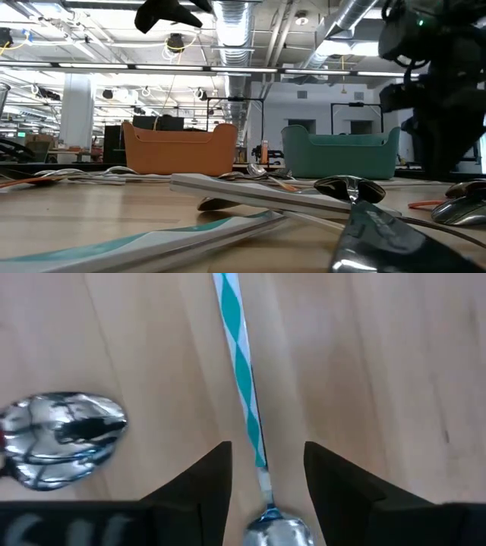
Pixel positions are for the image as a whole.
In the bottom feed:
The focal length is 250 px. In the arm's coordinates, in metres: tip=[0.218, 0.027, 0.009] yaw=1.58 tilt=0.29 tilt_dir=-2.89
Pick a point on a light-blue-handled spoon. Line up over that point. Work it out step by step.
Light-blue-handled spoon: pixel (241, 387)
Going straight down, the gripper lands at: (269, 445)
Gap right in the picture ≈ -0.014 m
Gap up in the picture ≈ 0.029 m
Picture right, in the arm's axes = (cos(yaw), sin(yaw)) = (cos(1.58), sin(1.58)) = (-0.009, 1.000)
Picture up, in the arm's axes = (-sin(yaw), cos(yaw)) = (-1.000, -0.009)
Move = gap right · picture right + gap up · picture up = -0.014 · (-0.009, 1.000) + 0.029 · (-1.000, -0.009) = (-0.029, -0.014) m
Goal = tip + move = (0.218, 0.027) + (-0.029, -0.014) = (0.189, 0.013) m
Distance to move = √((-0.029)² + (-0.014)²) = 0.032 m
Already lined up (within 0.02 m)? 0.032 ≥ 0.02, so no
